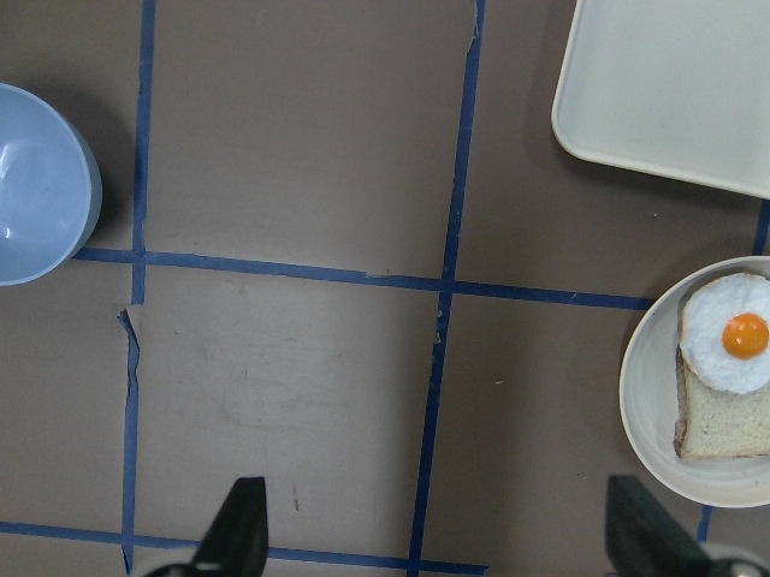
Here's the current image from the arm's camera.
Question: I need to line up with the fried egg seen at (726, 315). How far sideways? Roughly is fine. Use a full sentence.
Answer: With respect to the gripper tips, the lateral displacement of the fried egg seen at (726, 315) is 0.24 m right.

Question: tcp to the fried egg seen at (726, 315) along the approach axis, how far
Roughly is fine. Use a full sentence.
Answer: The approach depth from the fingertips to the fried egg seen at (726, 315) is about 0.26 m.

